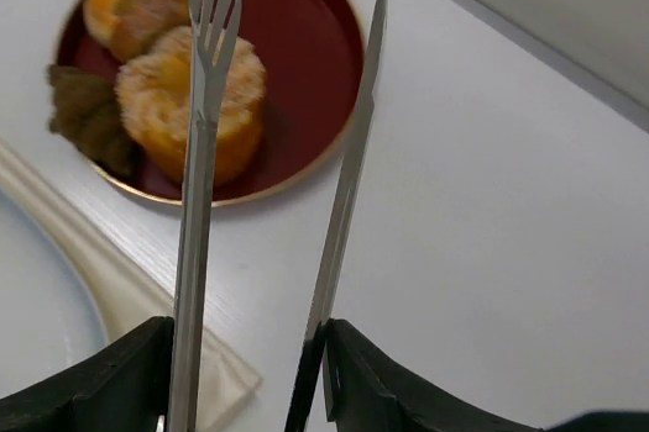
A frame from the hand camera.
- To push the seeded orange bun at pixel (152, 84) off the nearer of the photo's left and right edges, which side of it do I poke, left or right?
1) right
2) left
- 1
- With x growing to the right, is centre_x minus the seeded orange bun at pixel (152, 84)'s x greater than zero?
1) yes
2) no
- 1
